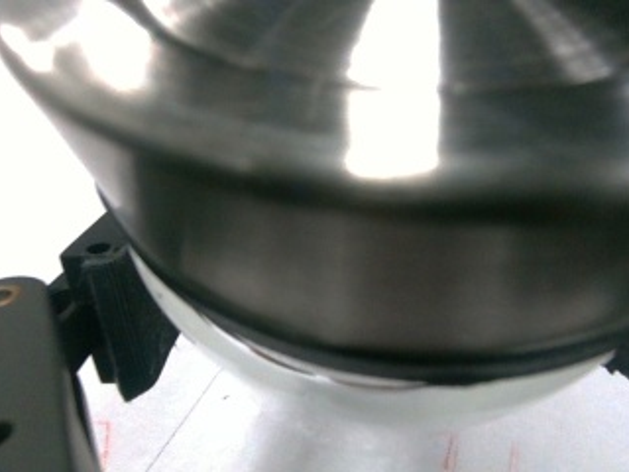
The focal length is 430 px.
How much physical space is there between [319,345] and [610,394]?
16.0 centimetres

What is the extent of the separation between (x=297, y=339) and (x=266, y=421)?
11.3cm

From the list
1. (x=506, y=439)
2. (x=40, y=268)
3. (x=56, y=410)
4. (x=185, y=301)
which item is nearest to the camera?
(x=56, y=410)

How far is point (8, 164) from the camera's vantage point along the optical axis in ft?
0.785

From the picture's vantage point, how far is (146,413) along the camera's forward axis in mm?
168

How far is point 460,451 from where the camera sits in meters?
0.156

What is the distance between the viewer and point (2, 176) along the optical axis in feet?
0.771

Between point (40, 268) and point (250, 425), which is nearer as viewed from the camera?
point (250, 425)

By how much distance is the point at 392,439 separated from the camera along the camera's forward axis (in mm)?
160

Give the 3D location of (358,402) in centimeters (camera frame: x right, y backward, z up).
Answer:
(0.8, -7.1, -2.8)

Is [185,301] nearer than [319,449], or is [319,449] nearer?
[185,301]

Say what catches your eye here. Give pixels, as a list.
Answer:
- metal lid [398, 148]

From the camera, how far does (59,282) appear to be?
8.2 cm

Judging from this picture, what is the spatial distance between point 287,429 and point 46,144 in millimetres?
204

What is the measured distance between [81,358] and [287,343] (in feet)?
0.127

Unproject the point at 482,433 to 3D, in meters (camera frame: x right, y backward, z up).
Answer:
(0.065, -0.159, -0.076)

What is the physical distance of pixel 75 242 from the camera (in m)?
0.084

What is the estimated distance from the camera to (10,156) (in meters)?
0.243
